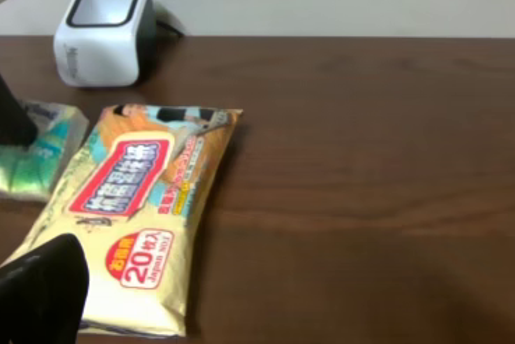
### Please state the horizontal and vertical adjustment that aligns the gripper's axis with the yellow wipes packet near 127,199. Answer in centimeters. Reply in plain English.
To center the yellow wipes packet near 127,199 on the tool axis, the gripper moves 11.7 centimeters left and 10.4 centimeters down.

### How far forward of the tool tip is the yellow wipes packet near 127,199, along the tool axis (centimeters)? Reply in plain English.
Moving straight along its axis, the tool tip reaches the level of the yellow wipes packet near 127,199 after 16.6 centimeters.

